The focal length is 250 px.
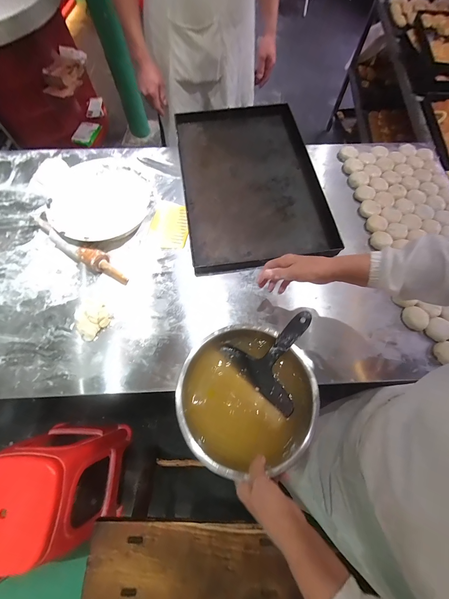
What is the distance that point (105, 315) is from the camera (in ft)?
2.03

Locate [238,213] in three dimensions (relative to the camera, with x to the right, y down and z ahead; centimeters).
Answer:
(4.4, -27.0, 77.6)

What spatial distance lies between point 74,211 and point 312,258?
0.63 meters

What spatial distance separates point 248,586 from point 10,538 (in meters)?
0.70

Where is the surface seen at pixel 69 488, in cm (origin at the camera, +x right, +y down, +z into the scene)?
(-51.7, 62.8, 82.7)

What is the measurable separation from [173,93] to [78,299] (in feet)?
2.79

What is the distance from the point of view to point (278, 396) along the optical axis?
0.48 m

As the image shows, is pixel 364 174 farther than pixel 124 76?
No

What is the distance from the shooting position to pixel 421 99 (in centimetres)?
100.9

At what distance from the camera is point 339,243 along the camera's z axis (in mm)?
721

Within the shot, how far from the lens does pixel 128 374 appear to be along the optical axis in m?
0.58

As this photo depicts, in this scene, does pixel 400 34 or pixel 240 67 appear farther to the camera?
pixel 400 34

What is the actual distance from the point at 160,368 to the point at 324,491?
1.477ft

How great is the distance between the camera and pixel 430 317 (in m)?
0.63

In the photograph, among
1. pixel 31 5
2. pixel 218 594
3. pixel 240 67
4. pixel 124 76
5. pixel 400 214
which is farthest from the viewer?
pixel 124 76

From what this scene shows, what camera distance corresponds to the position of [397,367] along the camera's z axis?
601mm

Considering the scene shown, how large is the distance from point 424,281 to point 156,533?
81.5 cm

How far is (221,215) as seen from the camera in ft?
2.53

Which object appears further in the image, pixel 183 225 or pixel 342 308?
pixel 183 225

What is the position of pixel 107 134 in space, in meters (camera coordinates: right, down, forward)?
(-0.917, -1.291, 1.944)

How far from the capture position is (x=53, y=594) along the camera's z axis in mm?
686

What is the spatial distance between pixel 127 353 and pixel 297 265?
1.457ft

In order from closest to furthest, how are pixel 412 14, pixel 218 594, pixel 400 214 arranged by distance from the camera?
1. pixel 218 594
2. pixel 400 214
3. pixel 412 14
